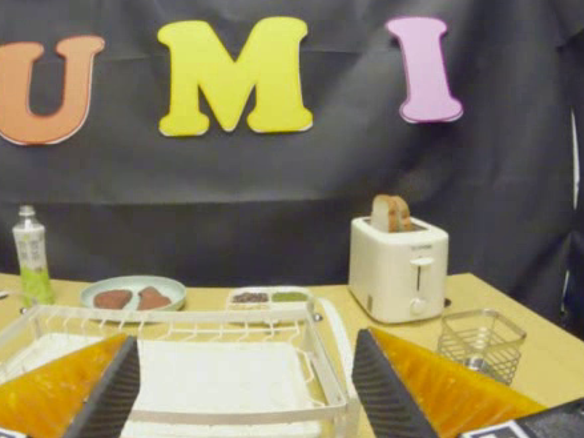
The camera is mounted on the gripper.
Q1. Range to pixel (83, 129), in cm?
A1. 88.6

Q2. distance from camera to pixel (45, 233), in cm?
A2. 89.9

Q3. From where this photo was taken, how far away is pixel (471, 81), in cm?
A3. 97.3

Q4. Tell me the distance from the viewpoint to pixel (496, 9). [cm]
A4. 94.4

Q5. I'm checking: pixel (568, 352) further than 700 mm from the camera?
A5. No.

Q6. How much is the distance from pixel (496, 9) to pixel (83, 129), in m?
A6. 1.140

